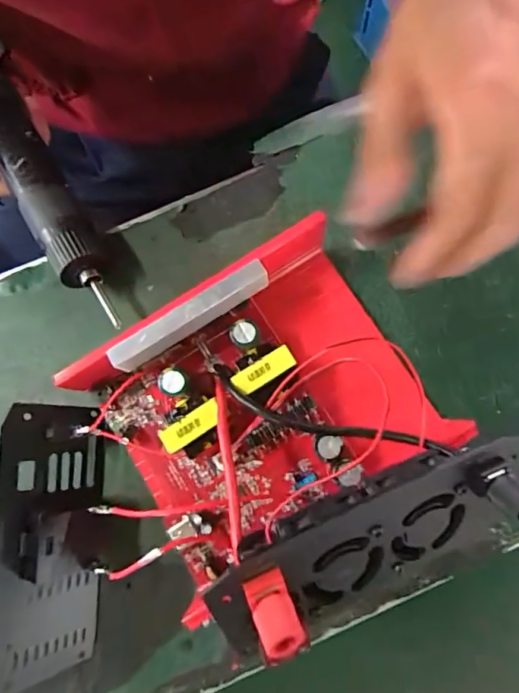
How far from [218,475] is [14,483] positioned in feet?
0.348

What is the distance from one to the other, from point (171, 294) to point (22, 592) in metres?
0.181

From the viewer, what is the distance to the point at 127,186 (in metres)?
0.438

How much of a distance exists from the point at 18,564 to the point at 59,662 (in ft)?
0.195

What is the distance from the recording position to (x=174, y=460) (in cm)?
25.3

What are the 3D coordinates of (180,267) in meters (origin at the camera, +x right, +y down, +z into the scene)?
(-0.052, -0.053, 0.291)

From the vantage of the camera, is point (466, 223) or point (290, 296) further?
point (290, 296)

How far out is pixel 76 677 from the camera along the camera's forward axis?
25.3 centimetres

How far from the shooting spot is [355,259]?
28.1 centimetres

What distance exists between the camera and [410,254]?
213 millimetres

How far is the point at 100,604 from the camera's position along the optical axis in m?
0.258

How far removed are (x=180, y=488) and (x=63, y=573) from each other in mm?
76

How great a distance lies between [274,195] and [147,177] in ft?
0.659

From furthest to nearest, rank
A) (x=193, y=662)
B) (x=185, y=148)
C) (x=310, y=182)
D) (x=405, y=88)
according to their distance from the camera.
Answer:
1. (x=185, y=148)
2. (x=310, y=182)
3. (x=193, y=662)
4. (x=405, y=88)

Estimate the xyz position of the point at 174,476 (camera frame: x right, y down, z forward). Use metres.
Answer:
(-0.048, 0.074, 0.252)

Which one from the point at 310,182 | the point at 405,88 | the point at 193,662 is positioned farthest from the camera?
the point at 310,182

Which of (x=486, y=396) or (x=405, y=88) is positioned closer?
(x=405, y=88)

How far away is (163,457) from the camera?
25.2 cm

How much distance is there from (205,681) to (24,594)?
0.110m

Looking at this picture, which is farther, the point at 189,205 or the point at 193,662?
the point at 189,205

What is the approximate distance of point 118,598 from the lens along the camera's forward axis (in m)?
0.258

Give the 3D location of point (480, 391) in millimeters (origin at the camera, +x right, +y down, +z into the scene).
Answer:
(136, 27, 263)

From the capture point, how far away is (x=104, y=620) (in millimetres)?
257
